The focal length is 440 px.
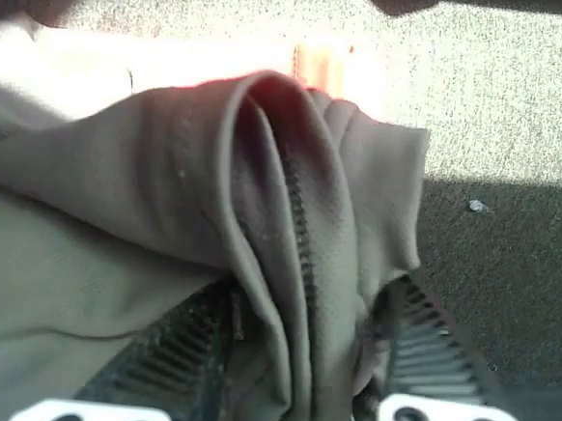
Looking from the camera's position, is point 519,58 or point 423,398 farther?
point 519,58

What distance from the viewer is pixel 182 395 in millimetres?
84

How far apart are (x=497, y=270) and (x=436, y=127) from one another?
79 mm

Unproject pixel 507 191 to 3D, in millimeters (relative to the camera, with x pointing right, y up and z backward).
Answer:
(116, 10, -231)

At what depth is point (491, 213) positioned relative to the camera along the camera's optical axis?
228 mm

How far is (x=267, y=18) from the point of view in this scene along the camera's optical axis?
200mm

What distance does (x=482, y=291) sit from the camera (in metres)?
0.226

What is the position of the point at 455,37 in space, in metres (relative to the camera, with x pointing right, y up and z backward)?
(0.088, 0.087, -0.225)

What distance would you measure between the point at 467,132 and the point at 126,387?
0.202 m

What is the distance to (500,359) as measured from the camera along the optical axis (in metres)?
0.228

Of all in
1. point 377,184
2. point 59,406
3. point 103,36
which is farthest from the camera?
point 103,36

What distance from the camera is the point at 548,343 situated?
0.772 feet

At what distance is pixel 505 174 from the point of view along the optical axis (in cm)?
23.1

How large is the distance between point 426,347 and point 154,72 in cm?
15.3

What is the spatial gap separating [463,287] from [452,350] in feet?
0.457

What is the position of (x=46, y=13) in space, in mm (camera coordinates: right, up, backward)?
(-95, 80, -176)

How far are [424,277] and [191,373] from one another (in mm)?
155

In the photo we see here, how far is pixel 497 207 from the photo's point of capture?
9.03 inches

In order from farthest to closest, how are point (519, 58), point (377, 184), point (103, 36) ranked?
1. point (519, 58)
2. point (103, 36)
3. point (377, 184)

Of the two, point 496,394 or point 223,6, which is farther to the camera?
point 223,6

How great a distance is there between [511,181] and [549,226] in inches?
1.31

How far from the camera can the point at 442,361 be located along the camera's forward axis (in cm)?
9.2
